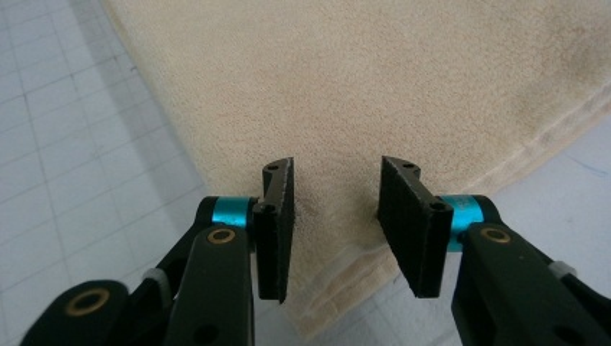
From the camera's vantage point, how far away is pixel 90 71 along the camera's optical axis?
16.6 cm

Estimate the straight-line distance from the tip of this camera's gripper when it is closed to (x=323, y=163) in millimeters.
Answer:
10

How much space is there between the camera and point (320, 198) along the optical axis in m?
0.105

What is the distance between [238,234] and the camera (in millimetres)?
69

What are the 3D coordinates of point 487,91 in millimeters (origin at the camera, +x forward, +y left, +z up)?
(137, -80, 36)

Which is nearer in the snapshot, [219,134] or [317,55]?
[219,134]

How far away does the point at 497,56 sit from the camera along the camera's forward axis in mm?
143

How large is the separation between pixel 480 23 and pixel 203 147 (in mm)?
143

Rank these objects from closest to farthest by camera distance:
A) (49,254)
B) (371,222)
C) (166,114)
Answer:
(371,222) < (49,254) < (166,114)

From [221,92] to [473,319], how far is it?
128mm

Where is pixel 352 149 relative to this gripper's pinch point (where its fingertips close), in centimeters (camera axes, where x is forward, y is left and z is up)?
(0.5, -0.9, 1.5)

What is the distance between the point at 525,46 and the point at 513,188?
0.066 m

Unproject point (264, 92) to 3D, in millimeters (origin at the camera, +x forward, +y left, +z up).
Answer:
(138, 18, 35)

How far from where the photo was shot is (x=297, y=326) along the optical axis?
0.108 meters

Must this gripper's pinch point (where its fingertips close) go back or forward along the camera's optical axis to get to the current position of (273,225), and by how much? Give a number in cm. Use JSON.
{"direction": "back", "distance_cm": 4.3}

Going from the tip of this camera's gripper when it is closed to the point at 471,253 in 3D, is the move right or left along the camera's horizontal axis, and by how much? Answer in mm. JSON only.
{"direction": "right", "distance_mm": 26}

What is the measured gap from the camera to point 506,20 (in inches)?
5.85

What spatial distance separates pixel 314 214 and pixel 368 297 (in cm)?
3.9

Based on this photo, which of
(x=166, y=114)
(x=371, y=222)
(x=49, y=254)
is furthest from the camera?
(x=166, y=114)

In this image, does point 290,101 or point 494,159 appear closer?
point 494,159

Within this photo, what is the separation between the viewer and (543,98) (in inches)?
5.17

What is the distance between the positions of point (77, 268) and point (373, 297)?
0.113 m

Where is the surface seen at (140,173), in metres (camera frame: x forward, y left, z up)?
(0.137, 0.072, 0.000)

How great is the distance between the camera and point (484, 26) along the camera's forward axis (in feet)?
0.493

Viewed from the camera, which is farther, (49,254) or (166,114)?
(166,114)

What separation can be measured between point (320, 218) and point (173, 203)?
66 mm

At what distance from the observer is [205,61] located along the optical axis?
156mm
